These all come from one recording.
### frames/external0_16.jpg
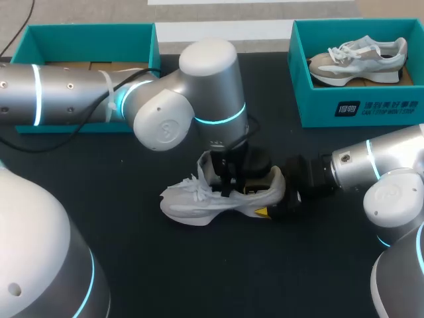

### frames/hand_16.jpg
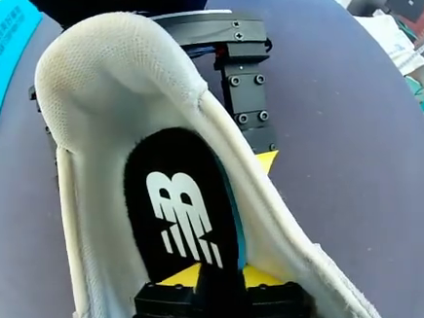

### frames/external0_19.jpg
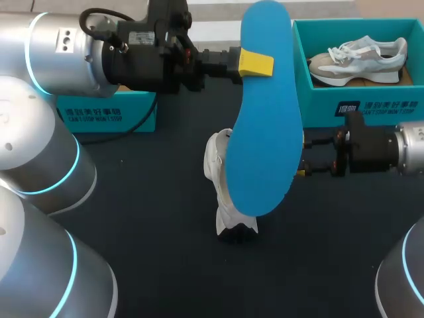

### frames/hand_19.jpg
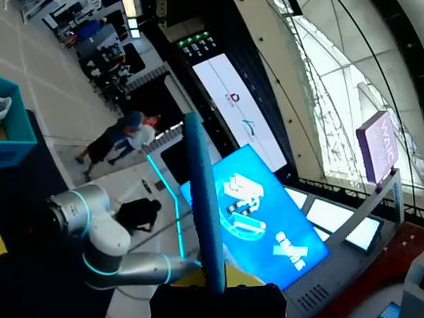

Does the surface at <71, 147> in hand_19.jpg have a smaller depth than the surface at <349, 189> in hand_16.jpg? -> No.
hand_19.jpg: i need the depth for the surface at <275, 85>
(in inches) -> Around 220.6 in.
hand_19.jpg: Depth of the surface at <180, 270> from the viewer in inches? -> Around 20.7 in.
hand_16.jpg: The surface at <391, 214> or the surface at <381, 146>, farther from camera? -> The surface at <381, 146>.
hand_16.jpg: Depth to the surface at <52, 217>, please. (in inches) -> Around 5.2 in.
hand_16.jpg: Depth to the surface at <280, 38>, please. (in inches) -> Around 8.3 in.
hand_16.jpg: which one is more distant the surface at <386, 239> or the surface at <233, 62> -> The surface at <386, 239>.
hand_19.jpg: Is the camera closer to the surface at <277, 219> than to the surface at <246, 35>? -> Yes.
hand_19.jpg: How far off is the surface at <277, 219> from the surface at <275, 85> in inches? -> Around 204.8 in.
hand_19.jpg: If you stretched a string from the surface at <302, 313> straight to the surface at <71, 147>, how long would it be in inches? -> Around 157.3 in.
